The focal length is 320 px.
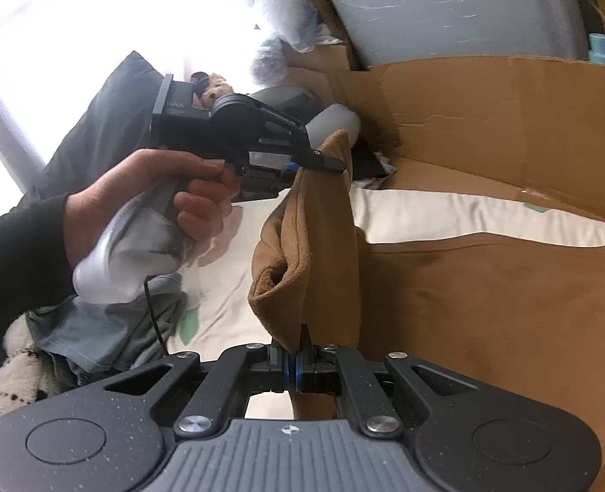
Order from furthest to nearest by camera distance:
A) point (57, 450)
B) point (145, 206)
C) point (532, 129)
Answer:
point (532, 129) > point (145, 206) > point (57, 450)

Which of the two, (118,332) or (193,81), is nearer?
(118,332)

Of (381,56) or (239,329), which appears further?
(381,56)

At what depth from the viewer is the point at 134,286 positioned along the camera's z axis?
7.24 inches

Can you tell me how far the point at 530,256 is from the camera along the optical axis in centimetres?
30.0

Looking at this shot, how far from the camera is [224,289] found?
1.741 feet

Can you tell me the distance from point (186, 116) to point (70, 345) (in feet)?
1.653

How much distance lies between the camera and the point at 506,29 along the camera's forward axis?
11.73 inches

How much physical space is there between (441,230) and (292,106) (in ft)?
1.513

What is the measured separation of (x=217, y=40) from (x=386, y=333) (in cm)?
77.3

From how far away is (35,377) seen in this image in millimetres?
429

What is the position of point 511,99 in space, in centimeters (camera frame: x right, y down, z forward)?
(30.1, -21.0, 34.6)

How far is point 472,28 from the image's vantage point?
0.340 metres

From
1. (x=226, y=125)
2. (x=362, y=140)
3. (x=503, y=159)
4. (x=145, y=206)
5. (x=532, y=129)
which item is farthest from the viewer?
(x=362, y=140)

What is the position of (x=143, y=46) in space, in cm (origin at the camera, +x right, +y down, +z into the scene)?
(-40.0, -51.5, 62.1)

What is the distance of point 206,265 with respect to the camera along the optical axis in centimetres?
61.6

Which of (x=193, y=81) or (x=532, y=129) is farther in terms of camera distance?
(x=193, y=81)

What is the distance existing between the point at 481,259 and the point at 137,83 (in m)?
0.768

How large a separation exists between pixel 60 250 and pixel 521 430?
0.261 meters

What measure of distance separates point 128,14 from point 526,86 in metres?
0.879

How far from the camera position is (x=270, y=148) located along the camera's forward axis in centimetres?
26.7

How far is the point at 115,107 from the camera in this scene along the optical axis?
1.919 ft

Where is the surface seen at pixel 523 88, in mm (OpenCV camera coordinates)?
(304, -216, 315)
